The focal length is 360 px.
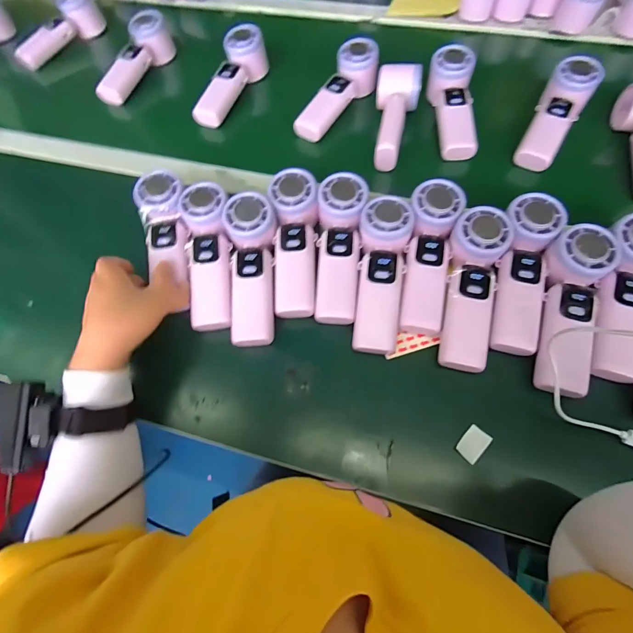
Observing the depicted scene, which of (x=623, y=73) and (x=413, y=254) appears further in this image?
(x=623, y=73)

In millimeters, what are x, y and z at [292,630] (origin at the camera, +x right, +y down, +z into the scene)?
(-11, 146, 169)

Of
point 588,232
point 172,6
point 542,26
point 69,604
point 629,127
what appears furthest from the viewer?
point 172,6

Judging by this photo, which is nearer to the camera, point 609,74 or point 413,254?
point 413,254

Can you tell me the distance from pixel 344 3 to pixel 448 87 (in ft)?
1.297

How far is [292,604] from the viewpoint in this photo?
181 mm

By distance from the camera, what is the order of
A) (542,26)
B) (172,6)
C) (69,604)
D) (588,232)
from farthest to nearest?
(172,6) > (542,26) > (588,232) > (69,604)

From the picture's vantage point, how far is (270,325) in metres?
0.378

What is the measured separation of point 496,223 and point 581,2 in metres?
0.495

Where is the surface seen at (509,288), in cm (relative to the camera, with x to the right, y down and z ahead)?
(19.4, -2.8, 36.6)

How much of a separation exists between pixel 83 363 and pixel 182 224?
188mm

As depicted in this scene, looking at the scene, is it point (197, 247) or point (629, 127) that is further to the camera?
point (629, 127)

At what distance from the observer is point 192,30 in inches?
29.19

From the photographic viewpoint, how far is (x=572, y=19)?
58.2 centimetres

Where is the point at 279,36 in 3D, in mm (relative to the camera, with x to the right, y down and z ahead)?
(-77, -585, 760)

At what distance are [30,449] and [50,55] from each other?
72.4 centimetres

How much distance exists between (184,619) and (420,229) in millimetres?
371

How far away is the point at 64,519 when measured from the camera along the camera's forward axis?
0.282m

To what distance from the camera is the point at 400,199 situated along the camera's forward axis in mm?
392

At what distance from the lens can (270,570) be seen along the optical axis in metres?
0.194

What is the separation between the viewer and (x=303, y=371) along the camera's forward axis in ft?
1.243

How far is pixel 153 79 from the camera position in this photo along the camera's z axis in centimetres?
62.2

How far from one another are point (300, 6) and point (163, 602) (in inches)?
37.16
